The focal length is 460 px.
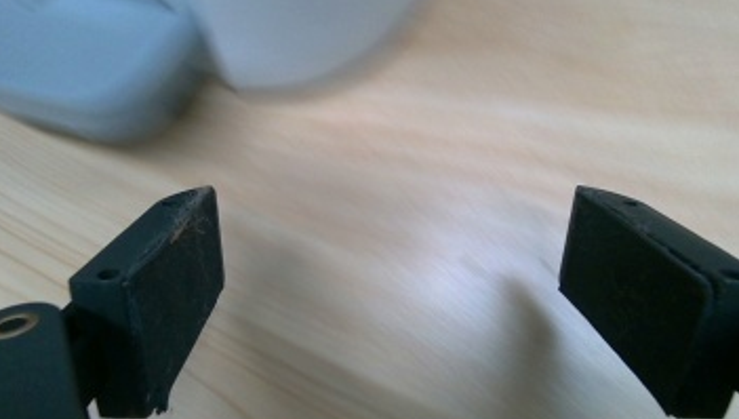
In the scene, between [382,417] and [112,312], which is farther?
[382,417]

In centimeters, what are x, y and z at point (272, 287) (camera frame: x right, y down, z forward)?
(-2.4, 1.9, 11.3)

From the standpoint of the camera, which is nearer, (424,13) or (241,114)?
(241,114)

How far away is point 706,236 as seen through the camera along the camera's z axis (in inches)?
4.84

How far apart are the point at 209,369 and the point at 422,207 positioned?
2.61 inches

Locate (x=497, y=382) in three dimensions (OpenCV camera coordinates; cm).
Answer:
(2.9, 3.9, 10.5)

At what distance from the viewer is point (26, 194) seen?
0.409 ft

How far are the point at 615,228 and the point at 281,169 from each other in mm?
86

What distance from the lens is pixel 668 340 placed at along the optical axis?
0.226ft

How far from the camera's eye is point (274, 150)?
0.13 meters

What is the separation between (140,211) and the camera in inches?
4.85

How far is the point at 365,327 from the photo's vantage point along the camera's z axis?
10.9 centimetres

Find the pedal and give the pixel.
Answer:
(57, 62)

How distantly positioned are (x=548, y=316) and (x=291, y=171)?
7.7 centimetres

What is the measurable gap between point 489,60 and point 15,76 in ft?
0.44

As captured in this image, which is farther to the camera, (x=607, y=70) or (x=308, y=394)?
(x=607, y=70)

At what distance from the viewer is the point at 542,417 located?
10.1cm

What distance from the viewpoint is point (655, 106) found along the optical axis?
0.470 ft
